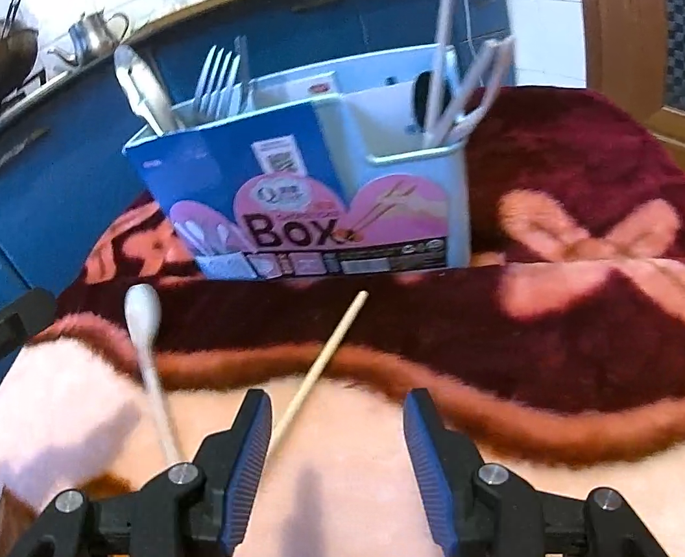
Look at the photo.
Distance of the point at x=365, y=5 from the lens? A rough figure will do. 761 millimetres
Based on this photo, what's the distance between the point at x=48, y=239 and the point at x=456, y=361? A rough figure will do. 651 millimetres
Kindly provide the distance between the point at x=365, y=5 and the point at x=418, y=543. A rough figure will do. 969 millimetres
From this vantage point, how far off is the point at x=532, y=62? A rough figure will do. 1209 millimetres
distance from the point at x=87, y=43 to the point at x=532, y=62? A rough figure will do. 1444 millimetres
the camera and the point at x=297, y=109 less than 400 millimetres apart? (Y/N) Y
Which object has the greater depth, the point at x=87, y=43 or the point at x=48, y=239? the point at x=87, y=43
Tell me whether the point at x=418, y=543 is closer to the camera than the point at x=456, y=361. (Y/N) Y
